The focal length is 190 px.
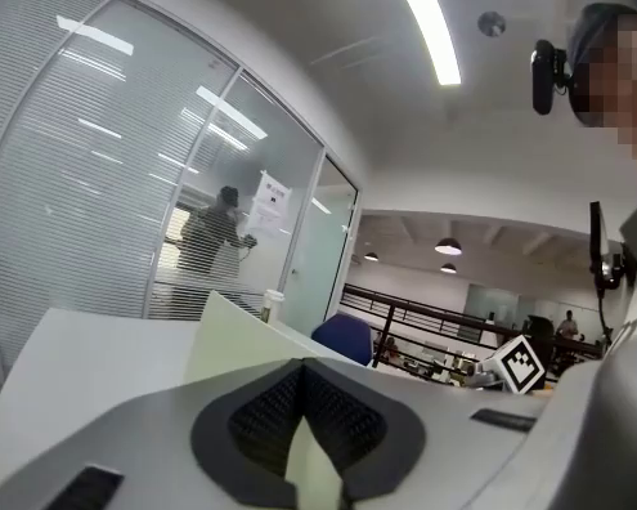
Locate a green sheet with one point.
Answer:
[234, 338]

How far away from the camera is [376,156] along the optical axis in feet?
8.92

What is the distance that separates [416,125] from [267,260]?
9.235ft

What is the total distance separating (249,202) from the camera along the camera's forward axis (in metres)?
1.31

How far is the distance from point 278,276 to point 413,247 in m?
4.05

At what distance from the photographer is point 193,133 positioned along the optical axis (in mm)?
901

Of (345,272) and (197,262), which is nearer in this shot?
(197,262)

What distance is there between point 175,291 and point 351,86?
2.75 meters

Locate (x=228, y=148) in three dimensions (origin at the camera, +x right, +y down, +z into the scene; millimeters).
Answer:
(-574, -705, 1103)

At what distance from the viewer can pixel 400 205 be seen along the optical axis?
2.42m

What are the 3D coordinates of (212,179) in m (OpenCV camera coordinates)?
(-0.648, -0.480, 1.067)

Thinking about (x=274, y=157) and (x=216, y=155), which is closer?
(x=216, y=155)

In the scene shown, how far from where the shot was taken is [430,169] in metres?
2.27

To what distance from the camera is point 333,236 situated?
2.32 m

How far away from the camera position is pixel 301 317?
206.6cm

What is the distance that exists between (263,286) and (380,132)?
280.1 centimetres

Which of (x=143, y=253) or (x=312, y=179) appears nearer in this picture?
(x=143, y=253)

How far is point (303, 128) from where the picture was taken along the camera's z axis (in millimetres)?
1586
